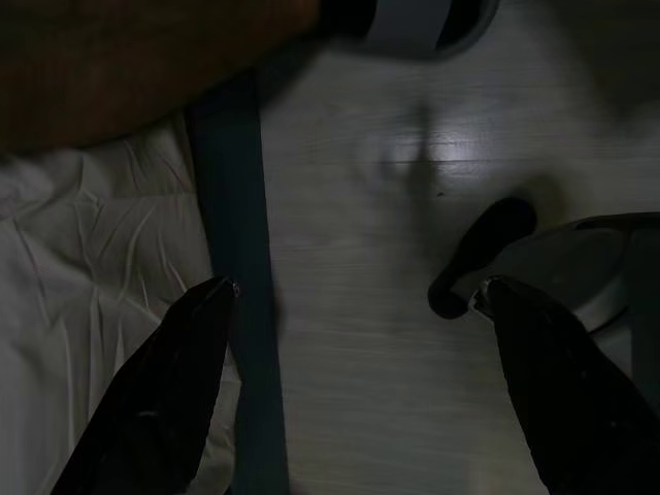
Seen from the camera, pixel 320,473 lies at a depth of 74.7 cm.
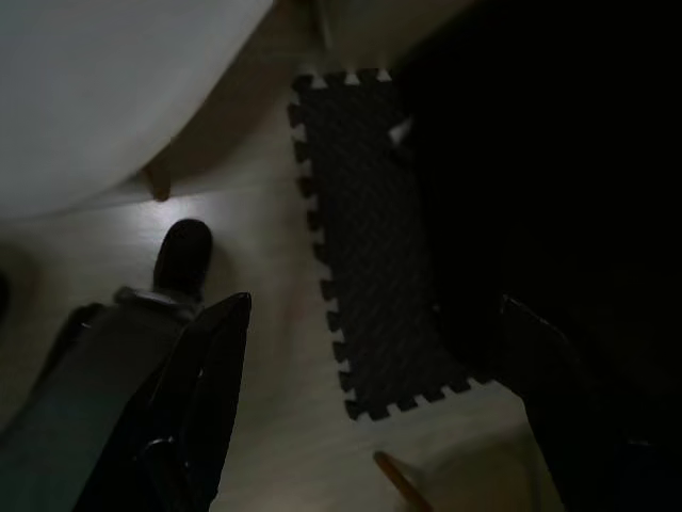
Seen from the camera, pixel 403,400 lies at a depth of 72.9 cm.
